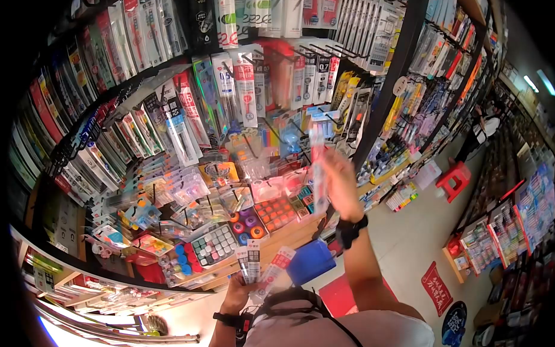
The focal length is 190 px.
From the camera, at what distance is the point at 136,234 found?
1.392 feet

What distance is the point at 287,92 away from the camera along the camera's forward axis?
413mm

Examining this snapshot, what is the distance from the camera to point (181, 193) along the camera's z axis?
391mm

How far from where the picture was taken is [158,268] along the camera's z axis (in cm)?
63.8

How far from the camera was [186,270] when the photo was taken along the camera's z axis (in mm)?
637

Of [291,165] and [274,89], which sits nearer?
[274,89]

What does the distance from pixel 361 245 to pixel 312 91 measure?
0.41m

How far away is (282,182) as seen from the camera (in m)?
0.57

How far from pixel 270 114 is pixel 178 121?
0.889ft

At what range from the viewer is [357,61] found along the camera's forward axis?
1.182ft

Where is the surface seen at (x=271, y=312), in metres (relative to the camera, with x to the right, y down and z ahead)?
(-0.024, 0.413, 0.439)

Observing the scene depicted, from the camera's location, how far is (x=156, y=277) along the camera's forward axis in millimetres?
602

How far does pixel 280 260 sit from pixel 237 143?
340 millimetres

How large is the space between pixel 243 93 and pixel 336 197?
0.30m

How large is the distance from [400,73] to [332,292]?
5.285 feet

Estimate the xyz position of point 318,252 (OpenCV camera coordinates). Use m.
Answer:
(0.285, 0.557, 1.194)

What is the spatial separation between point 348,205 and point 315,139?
0.15 m

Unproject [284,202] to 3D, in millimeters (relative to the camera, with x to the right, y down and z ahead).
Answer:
(29, 132, 833)

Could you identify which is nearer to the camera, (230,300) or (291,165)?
(230,300)

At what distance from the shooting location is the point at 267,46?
333 mm
